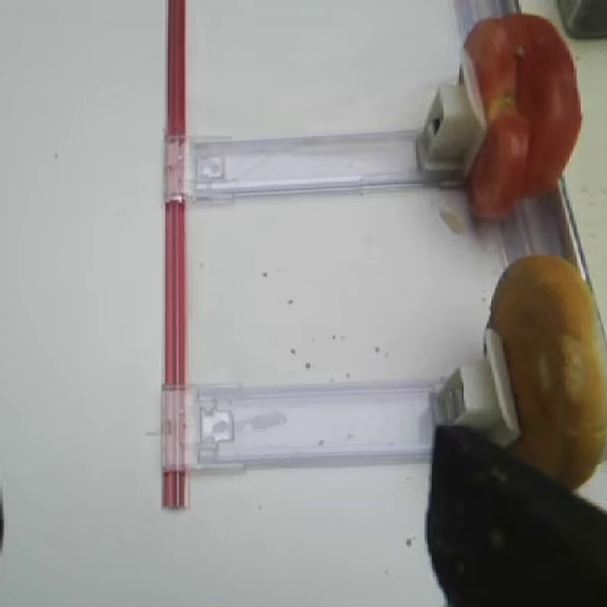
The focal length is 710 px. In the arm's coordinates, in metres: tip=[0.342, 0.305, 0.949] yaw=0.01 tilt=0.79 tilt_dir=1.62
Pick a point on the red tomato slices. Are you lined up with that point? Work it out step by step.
Red tomato slices: at (522, 107)
Going straight down, the gripper lands at: (228, 568)
Error right in the picture ≈ 0.133 m
Error up in the picture ≈ 0.184 m
Picture right, in the arm's axes = (cos(yaw), sin(yaw)) = (cos(0.01), sin(0.01)) = (1.000, 0.010)
Picture up, in the arm's axes = (-sin(yaw), cos(yaw)) = (-0.010, 1.000)
Move = error right × picture right + error up × picture up = 0.133 × (1.000, 0.010) + 0.184 × (-0.010, 1.000) = (0.131, 0.185) m
Target = tip + move = (0.342, 0.305) + (0.131, 0.185) = (0.473, 0.490) m
Length of the move = √(0.131² + 0.185²) = 0.227 m
Lined up (within 0.02 m)? 0.227 ≥ 0.02, so no
